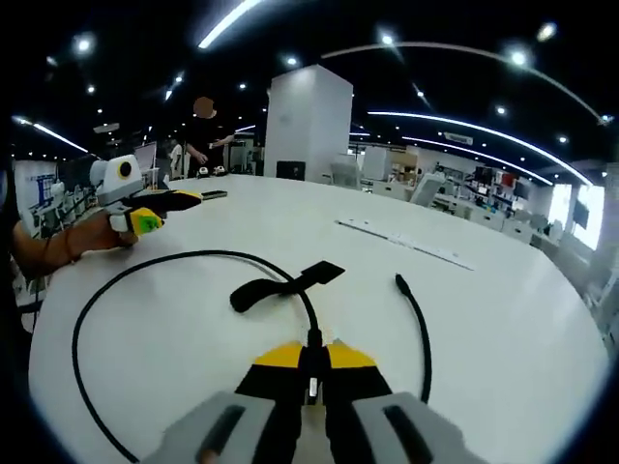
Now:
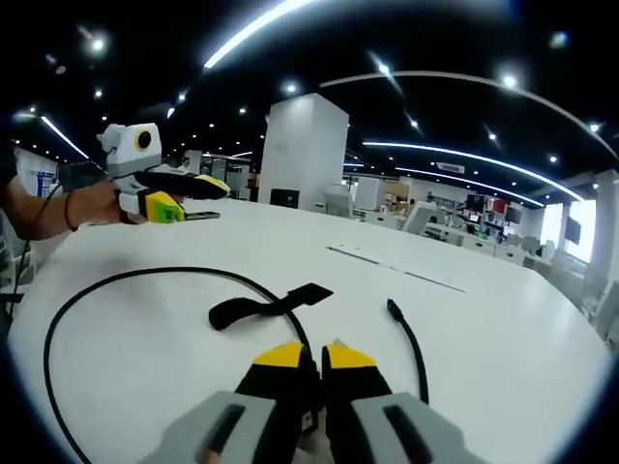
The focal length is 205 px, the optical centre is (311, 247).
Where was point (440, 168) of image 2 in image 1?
[448, 138]
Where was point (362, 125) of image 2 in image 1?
[366, 95]
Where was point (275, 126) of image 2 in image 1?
[277, 99]
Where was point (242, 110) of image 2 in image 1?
[242, 86]
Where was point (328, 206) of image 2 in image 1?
[335, 176]
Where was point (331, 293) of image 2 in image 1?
[343, 270]
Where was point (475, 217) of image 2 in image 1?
[483, 190]
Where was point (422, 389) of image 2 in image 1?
[426, 367]
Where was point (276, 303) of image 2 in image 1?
[290, 282]
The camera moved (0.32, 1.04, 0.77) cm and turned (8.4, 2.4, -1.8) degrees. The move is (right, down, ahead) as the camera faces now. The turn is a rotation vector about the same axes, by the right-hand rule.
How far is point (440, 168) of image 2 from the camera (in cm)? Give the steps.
Same point in image 1: (448, 138)
Lens distortion: too large to triangulate
Depth: about 472.9 cm
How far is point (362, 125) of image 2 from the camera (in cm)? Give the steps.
Same point in image 1: (366, 95)
Lens distortion: too large to triangulate
Depth: about 386.1 cm
